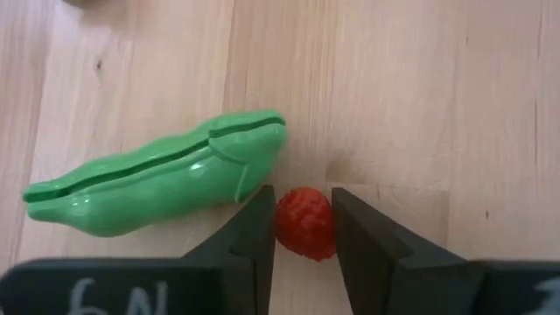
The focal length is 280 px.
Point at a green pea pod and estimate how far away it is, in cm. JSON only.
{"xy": [154, 183], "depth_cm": 9.9}
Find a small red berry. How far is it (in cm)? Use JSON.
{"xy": [305, 222], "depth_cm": 9.9}
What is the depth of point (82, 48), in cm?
14.7
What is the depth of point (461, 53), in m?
0.116
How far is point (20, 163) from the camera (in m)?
0.143
